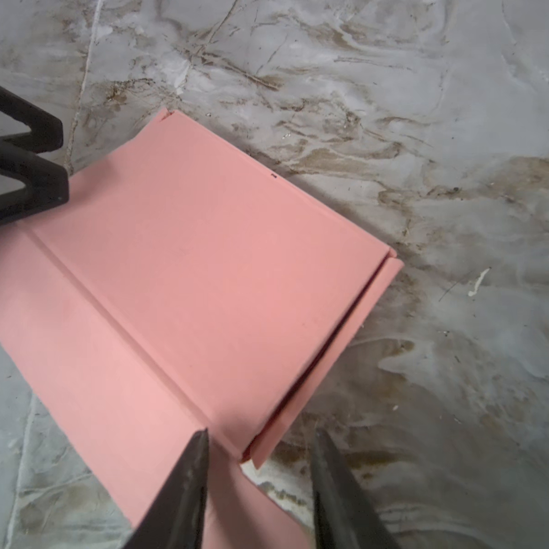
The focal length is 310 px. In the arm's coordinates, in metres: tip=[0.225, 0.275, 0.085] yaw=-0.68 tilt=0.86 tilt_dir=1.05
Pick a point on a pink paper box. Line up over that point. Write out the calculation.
Pink paper box: at (173, 304)
Going straight down, the gripper lands at: (264, 440)
Gap right in the picture ≈ -0.036 m
Gap up in the picture ≈ 0.047 m
Picture right, in the arm's axes = (cos(yaw), sin(yaw)) = (cos(-0.68), sin(-0.68)) = (0.778, -0.629)
Picture up, in the arm's axes = (-sin(yaw), cos(yaw)) = (0.629, 0.778)
Move = gap right × picture right + gap up × picture up = -0.036 × (0.778, -0.629) + 0.047 × (0.629, 0.778) = (0.002, 0.059) m
New position = tip + move = (0.225, 0.275) + (0.002, 0.059) = (0.227, 0.334) m
Distance to move = √(0.002² + 0.059²) = 0.059 m
Lined up before moving (within 0.02 m)? 0.059 ≥ 0.02, so no
